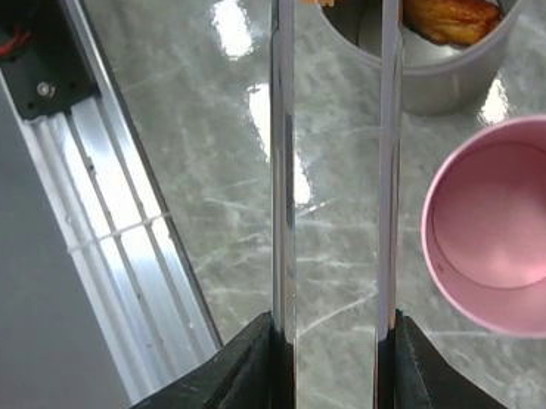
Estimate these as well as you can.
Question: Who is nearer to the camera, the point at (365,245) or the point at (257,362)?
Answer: The point at (257,362).

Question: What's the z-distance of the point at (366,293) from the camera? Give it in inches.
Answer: Approx. 17.0 inches.

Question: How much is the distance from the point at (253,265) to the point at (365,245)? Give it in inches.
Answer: Approx. 3.5 inches.

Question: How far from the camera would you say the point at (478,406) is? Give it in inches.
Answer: Approx. 3.1 inches.

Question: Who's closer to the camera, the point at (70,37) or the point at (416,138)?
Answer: The point at (416,138).

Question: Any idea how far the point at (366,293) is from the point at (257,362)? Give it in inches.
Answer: Approx. 13.1 inches.

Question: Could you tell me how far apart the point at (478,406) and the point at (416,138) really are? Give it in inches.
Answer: Approx. 14.1 inches.

